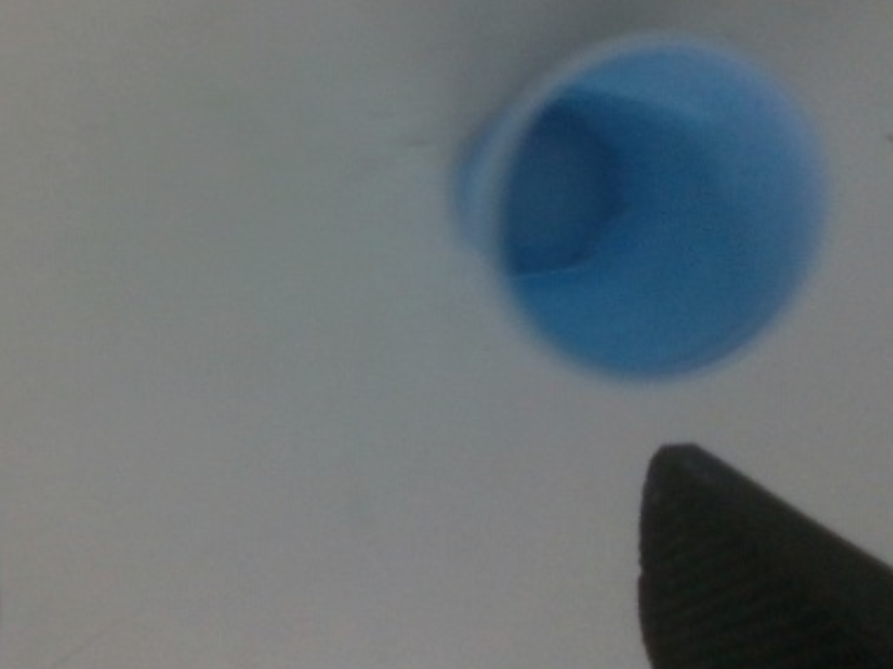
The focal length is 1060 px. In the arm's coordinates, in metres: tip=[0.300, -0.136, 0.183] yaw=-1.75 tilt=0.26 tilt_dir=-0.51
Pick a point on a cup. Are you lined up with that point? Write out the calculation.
Cup: pixel (649, 203)
Going straight down, the gripper lands at: (251, 290)
Error right in the picture ~ 0.100 m
Error up in the picture ~ 0.019 m
Picture right, in the arm's axes = (cos(yaw), sin(yaw)) = (cos(-1.75), sin(-1.75)) = (-0.178, -0.984)
Picture up, in the arm's axes = (-sin(yaw), cos(yaw)) = (0.984, -0.178)
Move = error right * picture right + error up * picture up = 0.100 * (-0.178, -0.984) + 0.019 * (0.984, -0.178) = (0.001, -0.102) m
Target = tip + move = (0.300, -0.136) + (0.001, -0.102) = (0.301, -0.238) m
Length of the move = sqrt(0.001**2 + (-0.102)**2) = 0.102 m
Lined up (within 0.02 m)? 0.102 >= 0.02, so no
